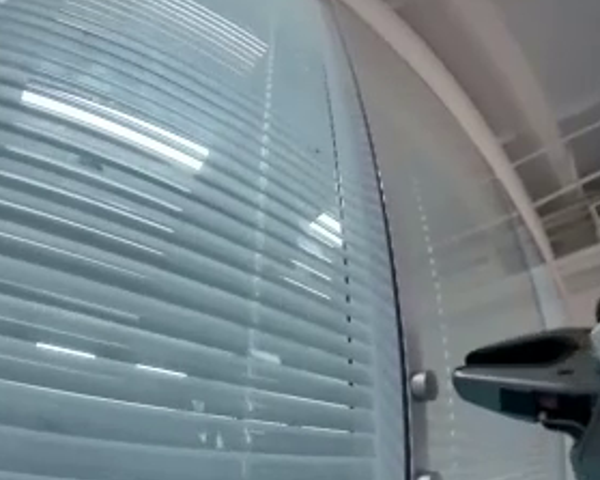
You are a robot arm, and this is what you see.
From this vantage point, how far off is the point at 216,222? Report lengths in centimeters.
26.8 centimeters.

camera to the point at 155,143 distance pls
Report lengths in centimeters.
26.9 centimeters.

In three-dimensional space, how far apart are the point at 237,147 and the knobs at 424,386? Report lengths in centimeters.
30.2 centimeters.

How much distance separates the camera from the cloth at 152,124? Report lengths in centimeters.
Not in the image.

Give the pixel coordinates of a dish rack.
Not visible.

